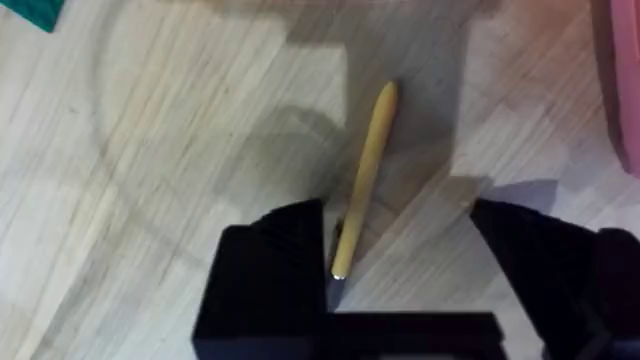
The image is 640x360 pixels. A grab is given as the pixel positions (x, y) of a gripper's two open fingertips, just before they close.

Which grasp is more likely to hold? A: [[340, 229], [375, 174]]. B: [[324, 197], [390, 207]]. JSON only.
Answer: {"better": "B", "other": "too_narrow"}

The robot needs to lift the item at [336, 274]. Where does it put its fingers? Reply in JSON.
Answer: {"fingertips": [[328, 199], [386, 211]]}

